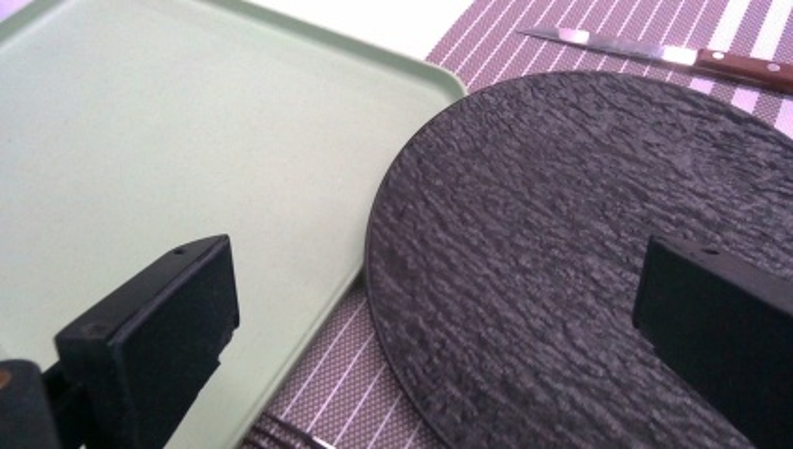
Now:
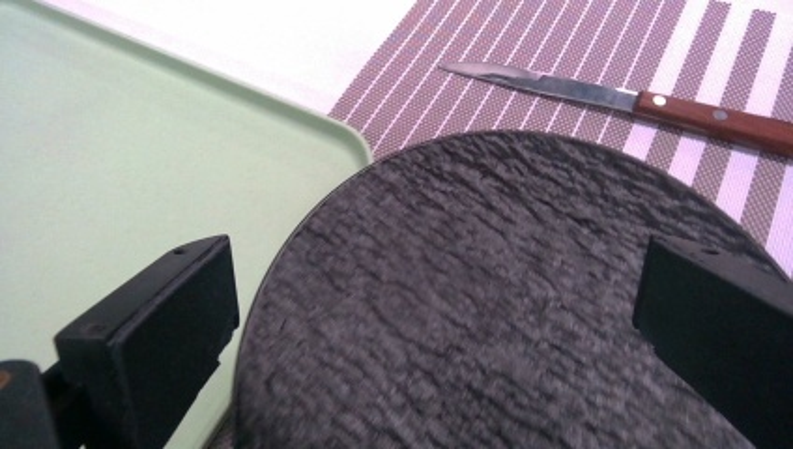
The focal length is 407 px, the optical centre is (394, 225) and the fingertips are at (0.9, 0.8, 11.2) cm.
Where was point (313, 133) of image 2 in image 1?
[409, 77]
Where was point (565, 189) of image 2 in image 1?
[639, 120]
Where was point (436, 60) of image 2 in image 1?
[514, 25]
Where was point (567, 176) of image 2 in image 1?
[641, 109]
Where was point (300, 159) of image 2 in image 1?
[398, 97]
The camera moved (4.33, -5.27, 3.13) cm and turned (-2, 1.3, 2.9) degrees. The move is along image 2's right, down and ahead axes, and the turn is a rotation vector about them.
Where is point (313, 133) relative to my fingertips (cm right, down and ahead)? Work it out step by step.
Match in image 1: (409, 77)
Lens distortion: small
With the camera's turn undone = (409, 77) rotated by (2, -1.3, -2.9) degrees = (392, 60)
Shift in x = 392 - 313 = 79 px
Pixels from centre = 392 - 394 = -2 px
Depth = (focal length * move right - pixels from centre * move ahead) / shift = (407 * 4.33 - (-2) * 3.13) / 79 = (1762.31 - (-6.26)) / 79 = 1768.57 / 79 = 22.4 cm
Right of the camera = (x - centre x) * depth / focal length = (313 - 394) * 22.4 / 407 = -4.5 cm
Down from the camera = (y - centre y) * depth / focal length = (133 - 225) * 22.4 / 407 = -5.1 cm
Offset = (right, down, depth) - fingertips = (-4.5, -5.1, 22.4) - (0.9, 0.8, 11.2) = (-5.4, -5.9, 11.2) cm
Between the fingers? no
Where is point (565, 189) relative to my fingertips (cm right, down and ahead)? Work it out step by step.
Match in image 1: (639, 120)
Lens distortion: small
With the camera's turn undone = (639, 120) rotated by (2, -1.3, -2.9) degrees = (623, 94)
Shift in y = 94 - 189 = -95 px
Pixels from centre = 94 - 225 = -131 px
Depth = (focal length * move down - pixels from centre * move ahead) / shift = (407 * (-5.27) - (-131) * 3.13) / (-95) = (-2144.89 - (-410.03)) / (-95) = -1734.86 / (-95) = 18.3 cm
Right of the camera = (x - centre x) * depth / focal length = (565 - 394) * 18.3 / 407 = 7.7 cm
Down from the camera = (y - centre y) * depth / focal length = (189 - 225) * 18.3 / 407 = -1.6 cm
Offset = (right, down, depth) - fingertips = (7.7, -1.6, 18.3) - (0.9, 0.8, 11.2) = (6.8, -2.4, 7.1) cm
Between the fingers? no
